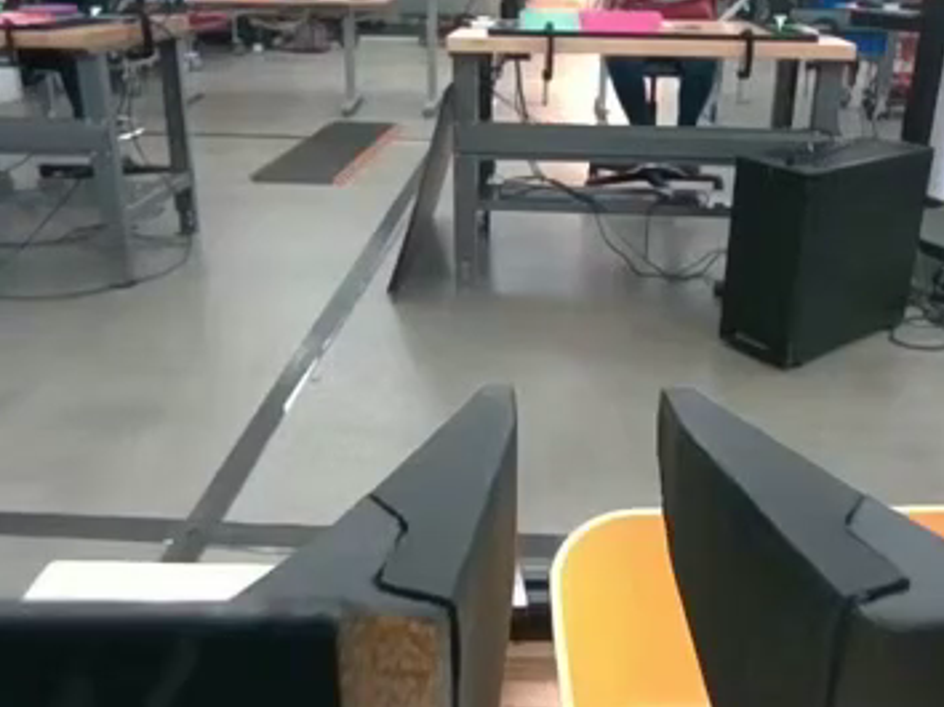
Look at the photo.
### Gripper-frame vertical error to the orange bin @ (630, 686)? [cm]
Estimate: 18.9 centimetres down.

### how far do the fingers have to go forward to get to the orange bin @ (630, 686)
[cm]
About 14.2 centimetres along the axis.

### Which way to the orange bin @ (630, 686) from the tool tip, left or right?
Pretty sure it's right.

